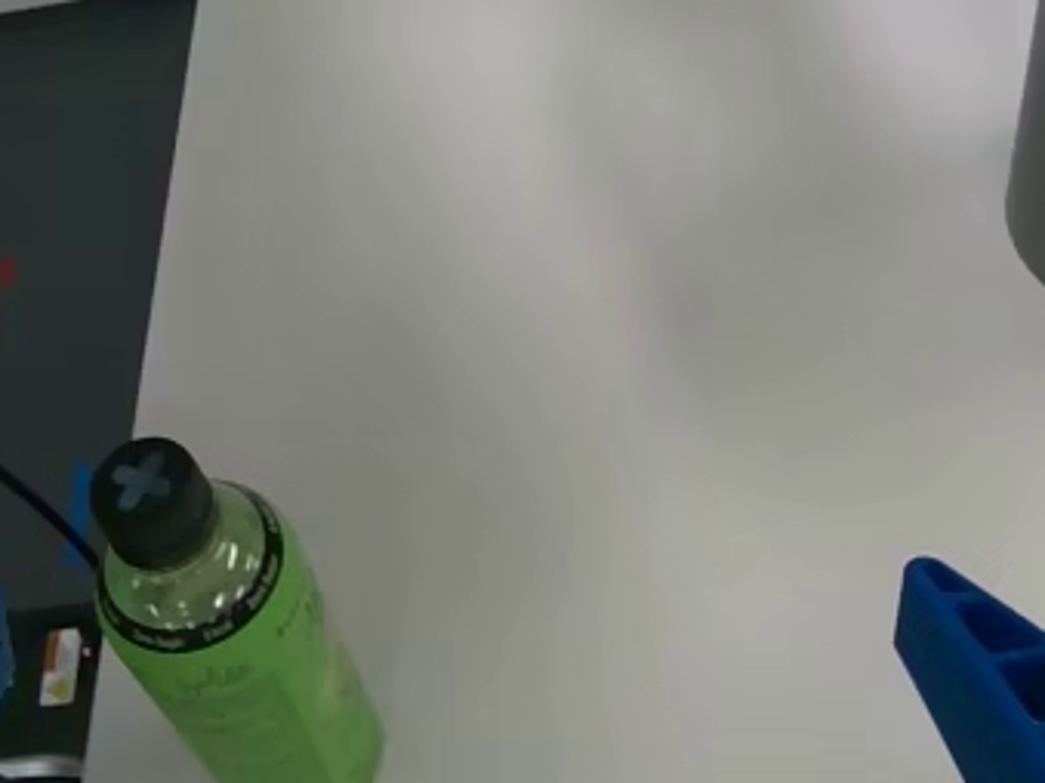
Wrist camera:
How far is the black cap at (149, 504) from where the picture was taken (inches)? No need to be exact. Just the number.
13
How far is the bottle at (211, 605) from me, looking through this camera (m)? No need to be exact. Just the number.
0.34
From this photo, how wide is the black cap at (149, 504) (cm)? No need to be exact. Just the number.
3
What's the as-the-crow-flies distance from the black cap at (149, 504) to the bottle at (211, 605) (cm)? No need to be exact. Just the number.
4
